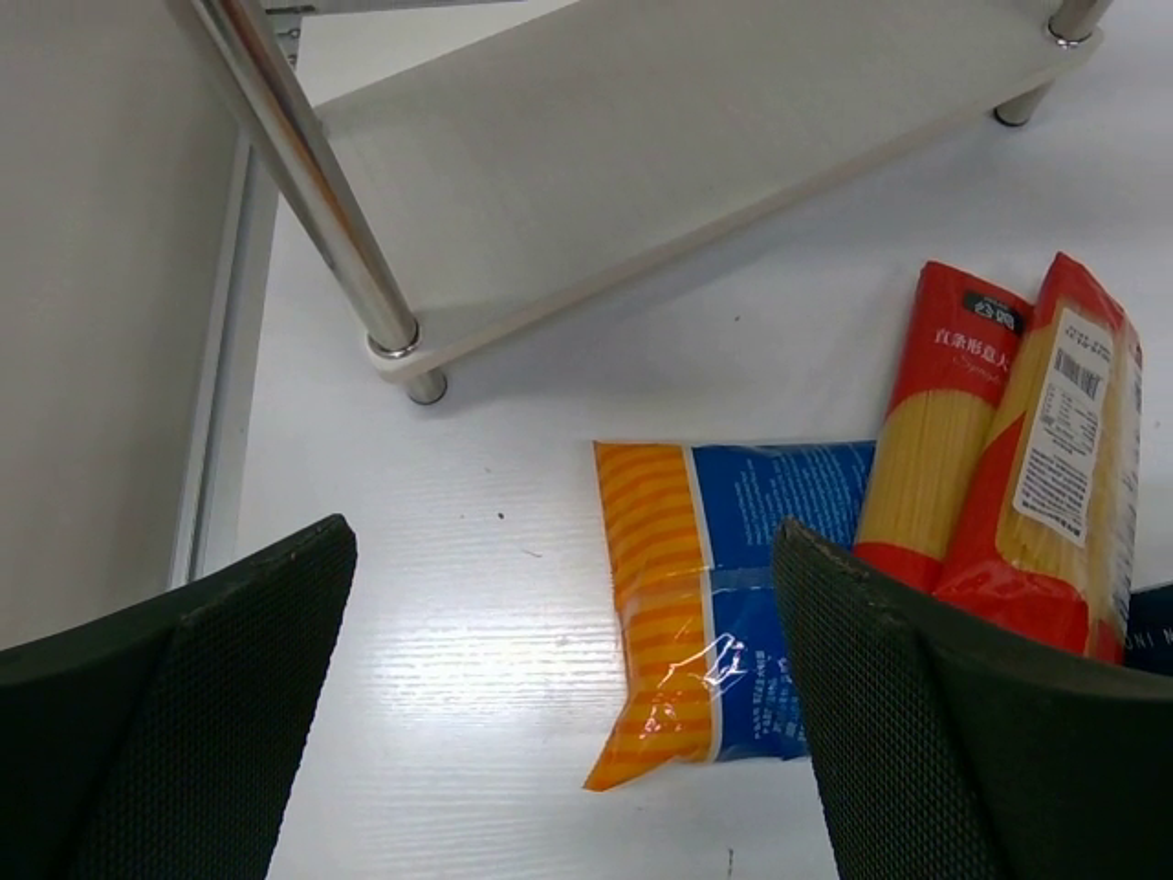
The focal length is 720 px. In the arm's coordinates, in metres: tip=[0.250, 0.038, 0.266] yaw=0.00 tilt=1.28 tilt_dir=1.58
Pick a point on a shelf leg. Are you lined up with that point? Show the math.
Shelf leg: pixel (230, 32)
Going straight down, the gripper lands at: (590, 662)
Gap right in the picture ≈ -0.101 m
Gap up in the picture ≈ 0.150 m
Picture right, in the arm's axes = (cos(yaw), sin(yaw)) = (cos(0.00), sin(0.00)) = (1.000, 0.000)
Picture up, in the arm's axes = (-sin(yaw), cos(yaw)) = (0.000, 1.000)
Move = gap right × picture right + gap up × picture up = -0.101 × (1.000, 0.000) + 0.150 × (0.000, 1.000) = (-0.101, 0.150) m
New position = tip + move = (0.250, 0.038) + (-0.101, 0.150) = (0.149, 0.188) m
Distance to move = √((-0.101)² + 0.150²) = 0.181 m
Lined up (within 0.02 m)? 0.181 ≥ 0.02, so no
